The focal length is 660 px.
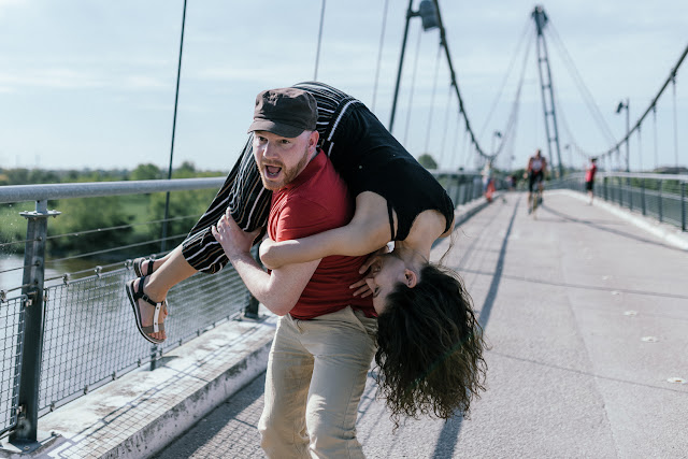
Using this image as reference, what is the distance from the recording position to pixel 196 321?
4156 mm

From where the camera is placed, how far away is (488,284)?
21.8ft

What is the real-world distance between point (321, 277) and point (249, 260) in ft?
0.80

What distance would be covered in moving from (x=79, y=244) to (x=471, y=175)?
29.3 meters

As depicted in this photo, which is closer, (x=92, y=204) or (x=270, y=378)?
(x=270, y=378)

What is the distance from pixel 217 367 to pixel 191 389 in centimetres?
33

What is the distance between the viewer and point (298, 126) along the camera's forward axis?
1.94 metres

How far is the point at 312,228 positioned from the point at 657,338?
12.4 ft

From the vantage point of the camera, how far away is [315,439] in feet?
6.40

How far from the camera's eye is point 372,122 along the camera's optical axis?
2.36 meters

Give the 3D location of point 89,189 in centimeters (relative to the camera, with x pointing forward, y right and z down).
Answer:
(274, -106, -17)

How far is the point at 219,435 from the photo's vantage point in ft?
9.88

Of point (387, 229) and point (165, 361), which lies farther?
point (165, 361)

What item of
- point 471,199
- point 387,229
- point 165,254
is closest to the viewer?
point 387,229

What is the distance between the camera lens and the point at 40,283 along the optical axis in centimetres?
246

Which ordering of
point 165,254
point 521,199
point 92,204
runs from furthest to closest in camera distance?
point 92,204, point 521,199, point 165,254

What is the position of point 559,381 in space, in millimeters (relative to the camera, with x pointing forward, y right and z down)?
(3838, 1257, 884)

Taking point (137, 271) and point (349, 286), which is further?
point (137, 271)

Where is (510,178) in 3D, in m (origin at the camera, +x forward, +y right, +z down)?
(53.41, 13.48, -4.10)

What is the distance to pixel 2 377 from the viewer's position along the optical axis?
2.43m

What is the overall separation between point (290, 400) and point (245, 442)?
0.89 metres

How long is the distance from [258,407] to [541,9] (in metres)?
69.5

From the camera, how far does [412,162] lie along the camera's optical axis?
85.8 inches
